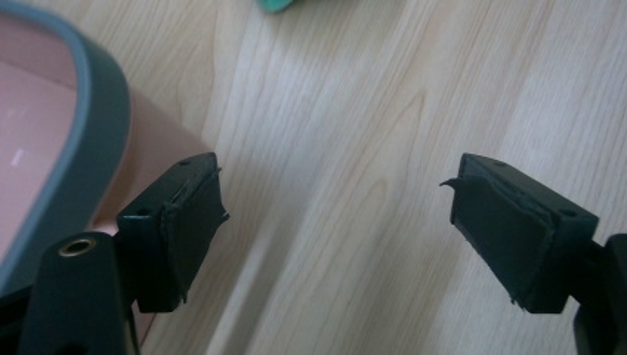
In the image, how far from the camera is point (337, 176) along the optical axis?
15.8 cm

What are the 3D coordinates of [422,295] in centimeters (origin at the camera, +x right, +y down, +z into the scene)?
(4.8, 5.2, 14.0)

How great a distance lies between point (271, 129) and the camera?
0.171m

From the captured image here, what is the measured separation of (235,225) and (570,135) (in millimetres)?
161

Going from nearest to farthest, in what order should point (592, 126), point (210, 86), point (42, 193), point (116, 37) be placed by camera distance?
point (42, 193)
point (592, 126)
point (210, 86)
point (116, 37)

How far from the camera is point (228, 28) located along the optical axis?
0.191 metres

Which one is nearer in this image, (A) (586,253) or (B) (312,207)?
(A) (586,253)

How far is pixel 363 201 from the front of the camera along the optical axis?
153 millimetres

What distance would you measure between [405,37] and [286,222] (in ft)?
0.374

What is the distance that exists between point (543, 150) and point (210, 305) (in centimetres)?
17.2

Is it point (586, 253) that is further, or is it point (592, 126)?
point (592, 126)

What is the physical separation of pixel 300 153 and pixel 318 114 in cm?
2.2

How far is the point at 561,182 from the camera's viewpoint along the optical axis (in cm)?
13.7

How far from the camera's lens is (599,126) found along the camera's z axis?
0.139m

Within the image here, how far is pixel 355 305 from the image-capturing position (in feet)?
0.474

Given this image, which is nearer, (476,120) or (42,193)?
(42,193)

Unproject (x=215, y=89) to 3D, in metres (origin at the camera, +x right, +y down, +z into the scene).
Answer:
(-0.056, -0.050, 0.184)

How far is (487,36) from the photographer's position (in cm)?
15.8

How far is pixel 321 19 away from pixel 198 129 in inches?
3.65

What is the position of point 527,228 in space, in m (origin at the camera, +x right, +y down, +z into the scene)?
(0.050, 0.012, 0.073)

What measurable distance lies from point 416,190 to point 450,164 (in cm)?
2.0

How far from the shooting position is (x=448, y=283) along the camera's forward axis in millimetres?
138

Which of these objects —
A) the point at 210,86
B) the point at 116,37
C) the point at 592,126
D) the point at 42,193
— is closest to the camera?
the point at 42,193
